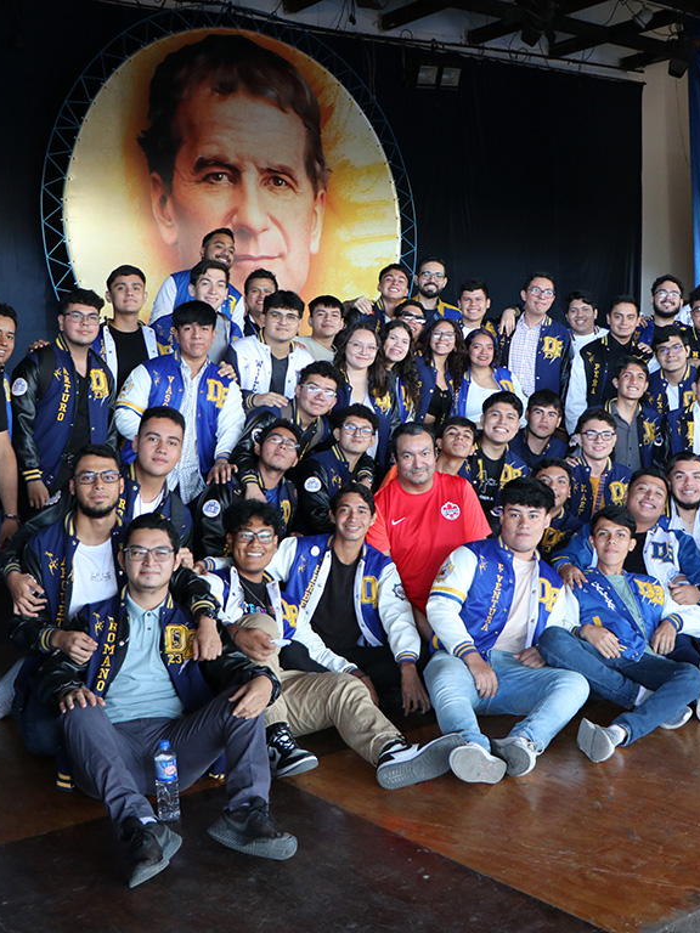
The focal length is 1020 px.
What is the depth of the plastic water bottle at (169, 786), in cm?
293.4
